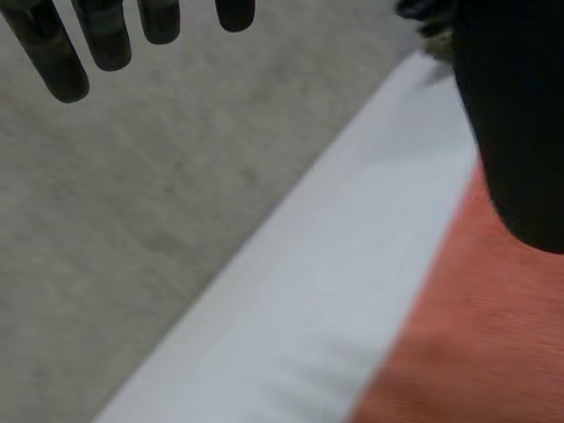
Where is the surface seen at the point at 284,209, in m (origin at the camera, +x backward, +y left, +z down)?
(-0.734, -0.002, -0.003)

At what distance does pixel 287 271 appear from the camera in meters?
0.53

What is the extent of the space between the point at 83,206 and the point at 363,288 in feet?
1.42

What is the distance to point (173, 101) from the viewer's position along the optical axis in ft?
2.33

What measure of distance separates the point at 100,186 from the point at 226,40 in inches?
12.90

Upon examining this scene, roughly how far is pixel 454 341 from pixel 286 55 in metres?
0.65

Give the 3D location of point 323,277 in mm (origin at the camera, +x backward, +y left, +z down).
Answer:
(-457, -40, 65)

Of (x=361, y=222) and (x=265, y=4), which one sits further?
(x=265, y=4)

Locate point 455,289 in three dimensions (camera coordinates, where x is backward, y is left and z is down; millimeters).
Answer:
(-314, -115, 52)

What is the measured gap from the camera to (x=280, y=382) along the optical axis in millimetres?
372

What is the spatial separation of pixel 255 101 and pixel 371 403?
58.8 cm

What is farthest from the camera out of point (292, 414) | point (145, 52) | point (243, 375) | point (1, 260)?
point (145, 52)

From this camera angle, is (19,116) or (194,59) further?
(194,59)

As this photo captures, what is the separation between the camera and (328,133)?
847 mm

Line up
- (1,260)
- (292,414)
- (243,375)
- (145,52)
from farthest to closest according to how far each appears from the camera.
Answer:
(145,52) > (1,260) > (243,375) > (292,414)

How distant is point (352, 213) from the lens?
52.3 centimetres

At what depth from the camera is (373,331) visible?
33.9cm

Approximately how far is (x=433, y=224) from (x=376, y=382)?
150 millimetres

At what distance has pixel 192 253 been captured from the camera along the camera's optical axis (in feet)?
2.31

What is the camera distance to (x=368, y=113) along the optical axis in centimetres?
82.6

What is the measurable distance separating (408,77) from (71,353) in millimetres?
697

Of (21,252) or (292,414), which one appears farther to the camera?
(21,252)

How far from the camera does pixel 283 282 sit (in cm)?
51.5
